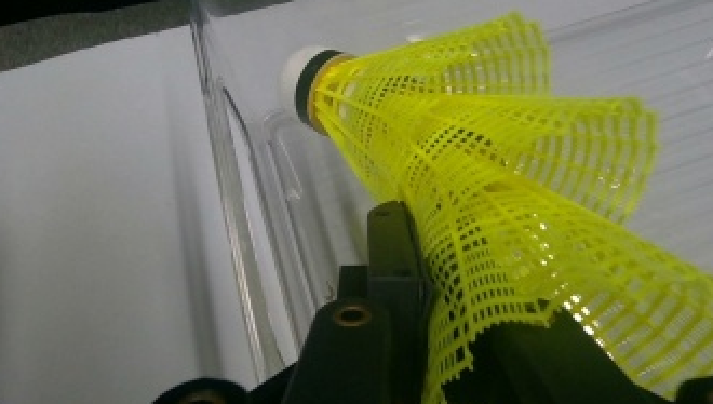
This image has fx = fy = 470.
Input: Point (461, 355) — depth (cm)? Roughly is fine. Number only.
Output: 7
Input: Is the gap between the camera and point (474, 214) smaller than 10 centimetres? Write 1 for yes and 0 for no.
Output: 1
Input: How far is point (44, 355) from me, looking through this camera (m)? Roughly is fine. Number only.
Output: 0.17
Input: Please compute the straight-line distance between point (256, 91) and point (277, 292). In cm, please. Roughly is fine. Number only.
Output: 9
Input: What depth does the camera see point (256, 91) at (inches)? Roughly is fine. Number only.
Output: 8
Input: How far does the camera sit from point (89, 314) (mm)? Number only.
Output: 174
